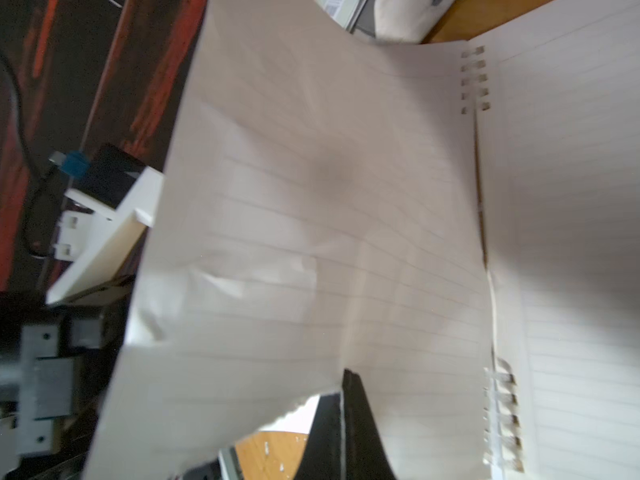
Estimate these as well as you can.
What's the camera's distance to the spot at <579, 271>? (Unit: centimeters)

13.7 centimeters

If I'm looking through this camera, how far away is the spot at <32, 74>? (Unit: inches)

13.5 inches

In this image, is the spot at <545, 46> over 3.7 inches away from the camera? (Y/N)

Y

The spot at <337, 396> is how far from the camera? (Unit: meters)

0.081 meters

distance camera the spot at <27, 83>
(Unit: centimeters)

34.6 centimeters

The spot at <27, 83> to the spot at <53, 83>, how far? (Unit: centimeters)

2.3 centimeters

